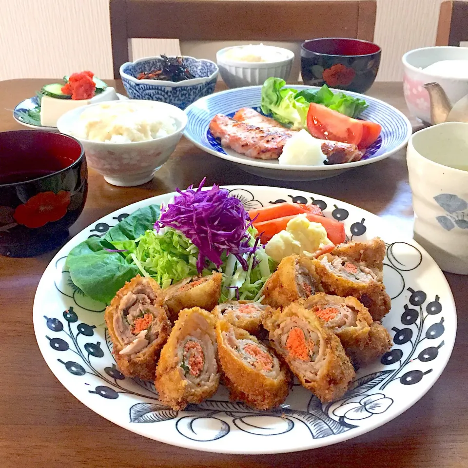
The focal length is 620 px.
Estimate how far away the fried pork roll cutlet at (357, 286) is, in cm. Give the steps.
Edges: (312, 260), (390, 306)
Physical size: about 7.2 cm
Size in pixels = sqrt((390 - 312)^2 + (306 - 260)^2) = 91 px
Distance from the camera = focal length * physical size / size in pixels = 620 * 7.2 / 91 = 49.1 cm
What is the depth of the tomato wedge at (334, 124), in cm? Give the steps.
Edges: (306, 117), (362, 135)
Physical size: about 6.8 cm
Size in pixels = sqrt((362 - 306)^2 + (135 - 117)^2) = 59 px
Distance from the camera = focal length * physical size / size in pixels = 620 * 6.8 / 59 = 71.5 cm
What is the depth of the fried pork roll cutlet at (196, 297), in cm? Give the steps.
Edges: (163, 304), (221, 288)
Physical size: about 4.7 cm
Size in pixels = sqrt((221 - 163)^2 + (304 - 288)^2) = 60 px
Distance from the camera = focal length * physical size / size in pixels = 620 * 4.7 / 60 = 48.6 cm
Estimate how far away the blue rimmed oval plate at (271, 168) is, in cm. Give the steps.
Edges: (185, 126), (409, 140)
Physical size: about 25.8 cm
Size in pixels = sqrt((409 - 185)^2 + (140 - 126)^2) = 224 px
Distance from the camera = focal length * physical size / size in pixels = 620 * 25.8 / 224 = 71.4 cm
